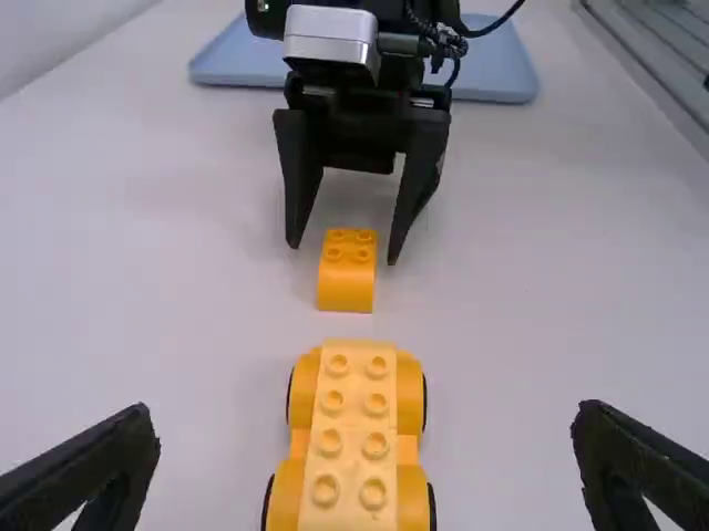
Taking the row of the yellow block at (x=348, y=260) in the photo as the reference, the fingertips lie below it.
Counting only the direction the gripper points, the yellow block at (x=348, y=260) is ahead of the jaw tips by 15.3 centimetres.
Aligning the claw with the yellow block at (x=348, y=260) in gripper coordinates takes 0.9 centimetres to the left and 3.1 centimetres down.
